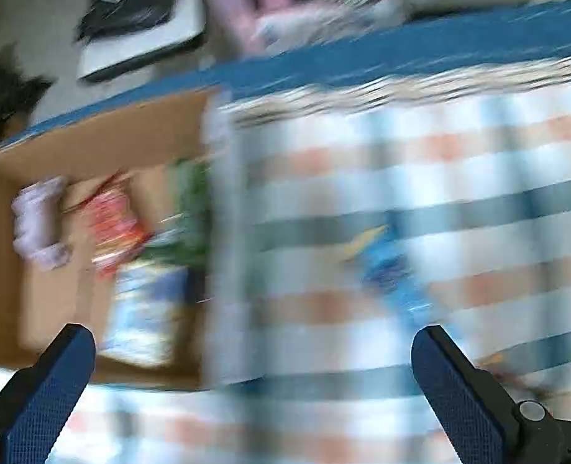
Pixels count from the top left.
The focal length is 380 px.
**Question:** Is the camera closer to pixel x=235, y=236 than to pixel x=140, y=224? Answer in JSON.
**Answer:** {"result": true}

**Question:** Is the camera closer to the blue packet seen at x=391, y=274 than to pixel x=39, y=327? Answer in JSON.
**Answer:** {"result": true}

**Question:** How far is the blue packet seen at x=391, y=274 from pixel x=39, y=327? I need it in centimetres. Answer in JSON.
**Answer:** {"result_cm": 41.4}

